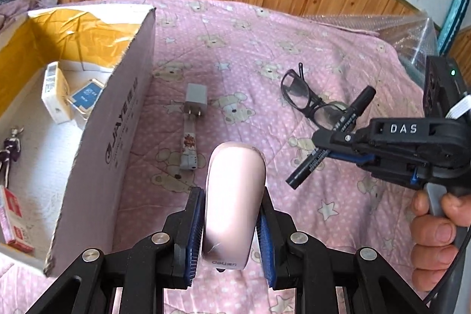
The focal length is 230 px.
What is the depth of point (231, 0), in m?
0.599
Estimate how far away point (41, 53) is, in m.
0.285
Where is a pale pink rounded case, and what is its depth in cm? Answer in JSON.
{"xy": [235, 183], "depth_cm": 9.0}
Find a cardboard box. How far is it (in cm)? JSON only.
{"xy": [74, 172], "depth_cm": 11.2}
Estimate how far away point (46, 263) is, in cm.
7.5
